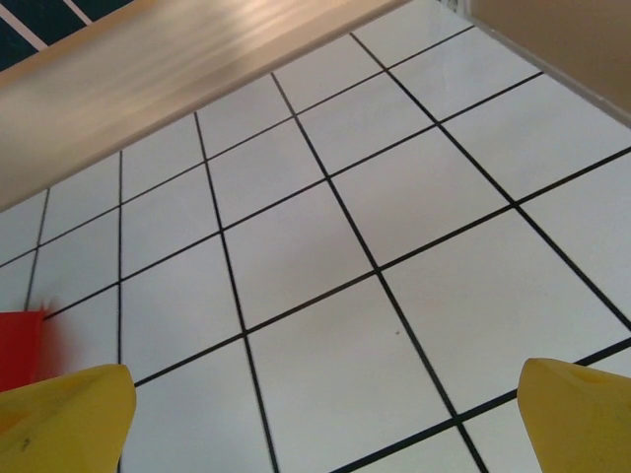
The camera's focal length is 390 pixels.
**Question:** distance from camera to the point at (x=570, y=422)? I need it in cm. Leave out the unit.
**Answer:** 7.5

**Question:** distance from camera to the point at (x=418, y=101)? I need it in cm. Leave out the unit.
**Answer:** 34.1

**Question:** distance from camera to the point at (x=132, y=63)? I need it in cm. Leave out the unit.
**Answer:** 42.8

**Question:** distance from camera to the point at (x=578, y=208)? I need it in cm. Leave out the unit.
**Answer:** 24.0

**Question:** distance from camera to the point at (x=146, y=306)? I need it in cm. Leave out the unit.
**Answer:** 30.8

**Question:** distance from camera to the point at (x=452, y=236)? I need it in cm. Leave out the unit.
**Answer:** 25.8

